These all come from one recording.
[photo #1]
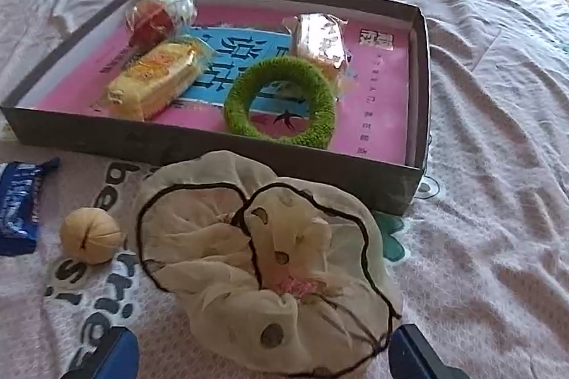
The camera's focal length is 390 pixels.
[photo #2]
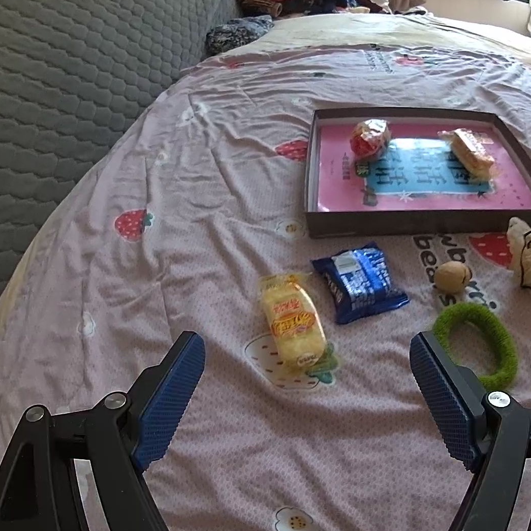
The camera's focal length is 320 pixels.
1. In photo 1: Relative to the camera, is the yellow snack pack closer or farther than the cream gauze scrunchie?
farther
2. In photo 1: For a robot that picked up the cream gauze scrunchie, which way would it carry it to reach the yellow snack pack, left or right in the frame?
left
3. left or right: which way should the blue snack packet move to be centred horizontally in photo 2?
left
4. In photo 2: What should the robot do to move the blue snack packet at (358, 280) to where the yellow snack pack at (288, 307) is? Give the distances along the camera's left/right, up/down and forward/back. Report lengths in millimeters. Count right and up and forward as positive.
(-61, -21, -19)
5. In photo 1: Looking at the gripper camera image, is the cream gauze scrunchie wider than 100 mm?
no
